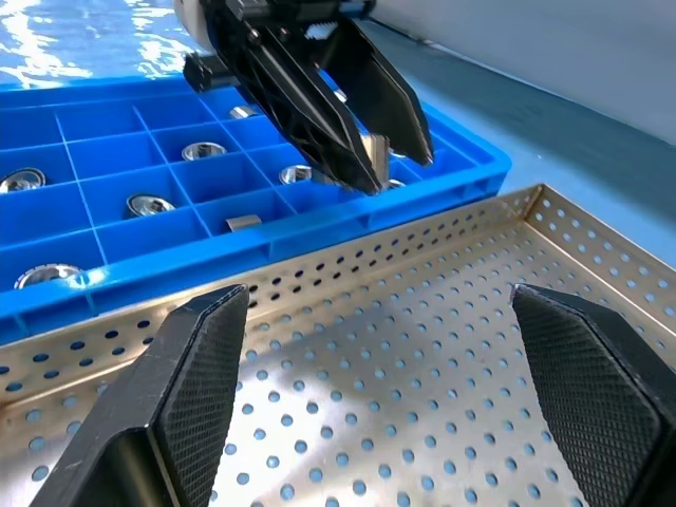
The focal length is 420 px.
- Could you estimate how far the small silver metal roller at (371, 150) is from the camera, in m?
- 0.172m, roughly.
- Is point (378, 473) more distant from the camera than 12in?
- No
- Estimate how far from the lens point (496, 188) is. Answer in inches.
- That's 13.2in.
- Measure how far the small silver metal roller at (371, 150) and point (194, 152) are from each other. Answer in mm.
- It's about 203mm.
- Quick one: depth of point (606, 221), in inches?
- Somewhere near 15.2in.
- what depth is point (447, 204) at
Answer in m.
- About 0.307m from the camera.
